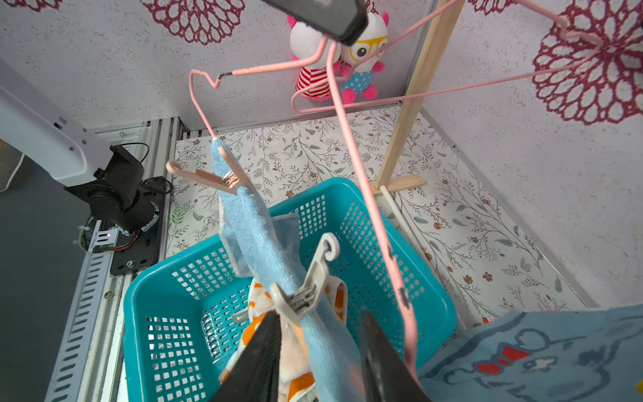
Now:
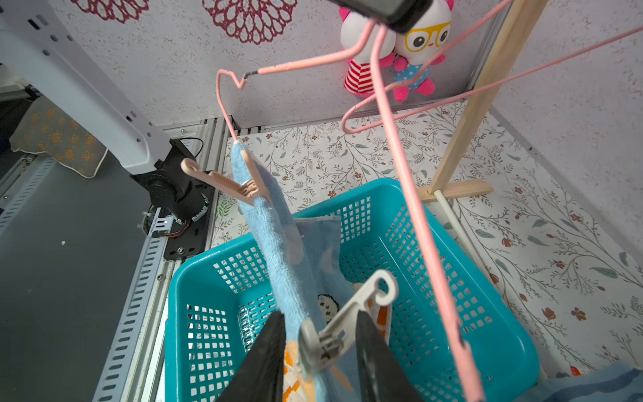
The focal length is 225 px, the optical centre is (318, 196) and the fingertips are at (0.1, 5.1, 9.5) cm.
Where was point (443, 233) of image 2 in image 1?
[387, 223]
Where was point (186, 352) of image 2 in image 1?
[149, 364]
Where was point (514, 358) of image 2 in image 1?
[440, 316]
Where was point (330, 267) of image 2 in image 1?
[292, 261]
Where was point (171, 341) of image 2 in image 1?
[132, 355]
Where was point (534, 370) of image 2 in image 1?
[454, 323]
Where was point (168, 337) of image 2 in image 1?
[127, 351]
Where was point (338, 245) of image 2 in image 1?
[298, 241]
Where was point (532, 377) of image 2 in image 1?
[452, 328]
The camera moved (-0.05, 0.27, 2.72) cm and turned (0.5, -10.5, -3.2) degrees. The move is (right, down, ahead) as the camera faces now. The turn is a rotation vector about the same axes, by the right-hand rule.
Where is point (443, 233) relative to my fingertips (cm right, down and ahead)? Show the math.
In image 1: (387, 223)
Lens distortion: small
Corrected for the turn = (387, 223) rotated by (-0.5, 10.5, 3.2) degrees = (434, 233)
Disparity in x = 434 - 443 = -9 px, too small to triangulate
Depth ≈ 29.7 cm
Right of the camera ≈ 16.5 cm
Down from the camera ≈ 4.6 cm
From the fingertips = (right, down, depth) - fingertips = (16.5, 4.6, 29.7) - (0.1, 5.1, 9.5) = (16.4, -0.5, 20.2) cm
Between the fingers? no
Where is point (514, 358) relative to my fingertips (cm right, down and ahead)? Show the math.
In image 1: (440, 316)
Lens distortion: small
Corrected for the turn = (440, 316) rotated by (-0.5, 10.5, 3.2) degrees = (492, 343)
Disparity in x = 492 - 514 = -22 px
Pixels from centre = 492 - 318 = 174 px
Depth = (focal length · move right - pixels from centre · move ahead) / disparity = (225 · (-0.05) - 174 · 2.72) / (-22) = (-11.25 - 473.28) / (-22) = -484.53 / (-22) = 22.0 cm
Right of the camera ≈ 19.2 cm
Down from the camera ≈ 14.8 cm
From the fingertips = (right, down, depth) - fingertips = (19.2, 14.8, 22.0) - (0.1, 5.1, 9.5) = (19.1, 9.7, 12.5) cm
Between the fingers? no
